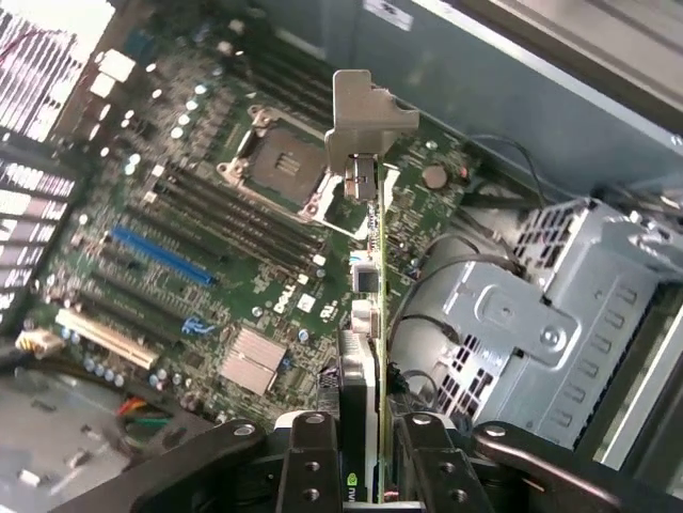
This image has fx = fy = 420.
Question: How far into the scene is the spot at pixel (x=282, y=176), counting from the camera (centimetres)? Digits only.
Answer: 35.3

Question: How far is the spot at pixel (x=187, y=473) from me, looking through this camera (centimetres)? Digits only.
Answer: 8.1

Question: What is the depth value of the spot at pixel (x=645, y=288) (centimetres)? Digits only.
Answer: 28.2

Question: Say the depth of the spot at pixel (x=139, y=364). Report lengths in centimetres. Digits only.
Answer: 35.2

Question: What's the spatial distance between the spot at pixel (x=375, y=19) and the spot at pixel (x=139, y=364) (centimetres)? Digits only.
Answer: 31.9

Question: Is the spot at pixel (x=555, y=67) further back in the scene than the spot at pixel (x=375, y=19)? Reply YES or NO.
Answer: NO

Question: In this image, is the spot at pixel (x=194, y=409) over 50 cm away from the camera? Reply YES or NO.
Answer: NO

